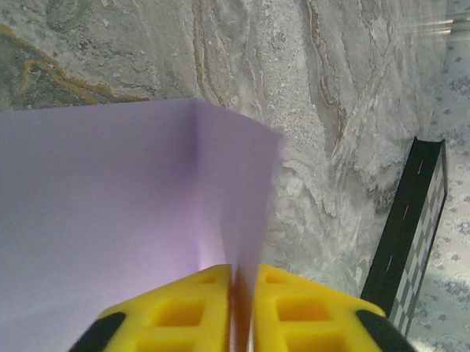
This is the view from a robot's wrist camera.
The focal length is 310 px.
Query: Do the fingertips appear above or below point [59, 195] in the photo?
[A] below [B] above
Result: A
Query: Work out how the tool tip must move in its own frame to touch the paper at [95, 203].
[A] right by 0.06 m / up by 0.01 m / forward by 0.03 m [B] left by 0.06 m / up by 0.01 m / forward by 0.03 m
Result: B
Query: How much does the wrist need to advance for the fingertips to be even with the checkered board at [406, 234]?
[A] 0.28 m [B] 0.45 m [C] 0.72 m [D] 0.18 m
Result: A
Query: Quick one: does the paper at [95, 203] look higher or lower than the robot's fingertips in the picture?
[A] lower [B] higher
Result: B
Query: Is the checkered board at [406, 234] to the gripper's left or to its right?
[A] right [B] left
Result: A
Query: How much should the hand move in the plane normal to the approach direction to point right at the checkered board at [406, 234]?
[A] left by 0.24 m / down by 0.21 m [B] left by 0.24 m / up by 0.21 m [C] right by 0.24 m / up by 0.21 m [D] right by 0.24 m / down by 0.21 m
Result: D
